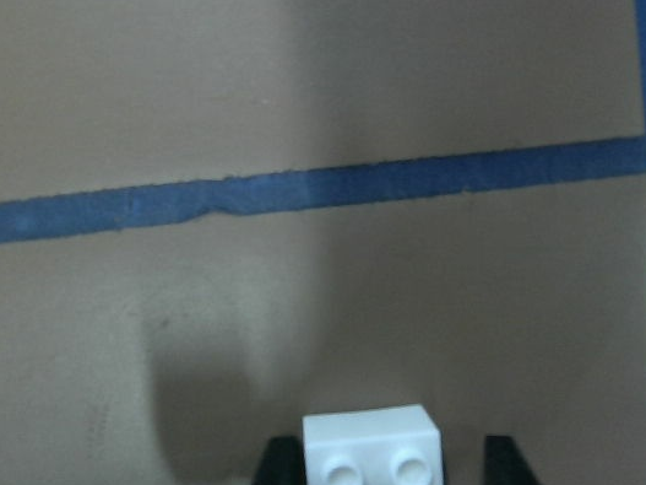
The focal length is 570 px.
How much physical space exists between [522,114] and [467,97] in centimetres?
1.6

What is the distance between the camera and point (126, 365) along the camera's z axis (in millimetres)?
162

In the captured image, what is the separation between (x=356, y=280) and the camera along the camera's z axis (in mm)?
161

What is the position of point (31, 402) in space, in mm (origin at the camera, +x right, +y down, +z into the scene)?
(-81, 45, 162)

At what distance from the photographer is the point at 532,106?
0.517 ft

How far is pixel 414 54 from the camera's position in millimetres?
157

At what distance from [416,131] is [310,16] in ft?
0.14

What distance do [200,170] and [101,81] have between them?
0.04 metres

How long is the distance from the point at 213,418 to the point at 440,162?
0.10 metres

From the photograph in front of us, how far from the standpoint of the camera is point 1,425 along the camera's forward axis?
0.16 meters

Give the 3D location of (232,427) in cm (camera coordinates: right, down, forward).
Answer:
(-2.6, 5.3, 16.3)

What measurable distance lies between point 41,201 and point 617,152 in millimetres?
161

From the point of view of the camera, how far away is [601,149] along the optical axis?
15.8 centimetres

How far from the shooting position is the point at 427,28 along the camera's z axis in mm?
157

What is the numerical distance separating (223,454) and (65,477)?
1.75 inches

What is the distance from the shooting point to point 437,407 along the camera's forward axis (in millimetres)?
163

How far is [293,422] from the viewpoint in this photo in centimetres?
16.3

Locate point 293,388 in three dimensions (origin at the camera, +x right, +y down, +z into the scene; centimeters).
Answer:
(-0.8, 4.2, 16.3)
